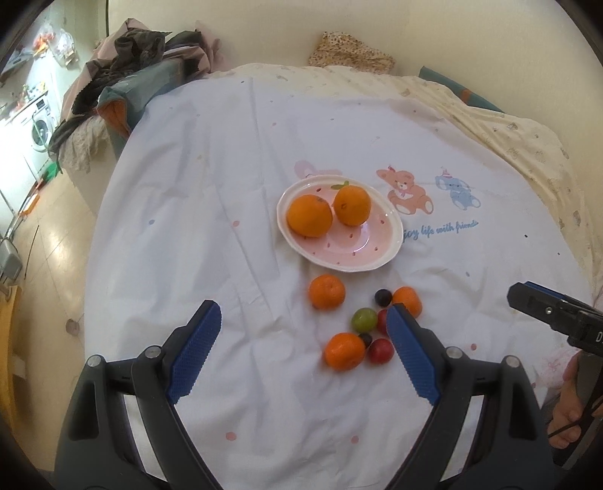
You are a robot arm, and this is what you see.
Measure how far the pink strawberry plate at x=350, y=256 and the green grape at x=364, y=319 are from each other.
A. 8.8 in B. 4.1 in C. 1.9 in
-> B.
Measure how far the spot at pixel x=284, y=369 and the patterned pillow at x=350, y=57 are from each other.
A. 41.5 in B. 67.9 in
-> B.
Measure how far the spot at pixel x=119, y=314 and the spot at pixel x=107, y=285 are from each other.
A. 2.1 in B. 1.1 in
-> A.
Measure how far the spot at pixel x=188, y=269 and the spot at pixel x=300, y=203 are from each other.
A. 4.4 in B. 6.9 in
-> B.
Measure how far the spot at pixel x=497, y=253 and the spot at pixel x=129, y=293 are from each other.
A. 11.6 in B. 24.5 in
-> B.
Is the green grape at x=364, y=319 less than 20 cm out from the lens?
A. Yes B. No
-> B.
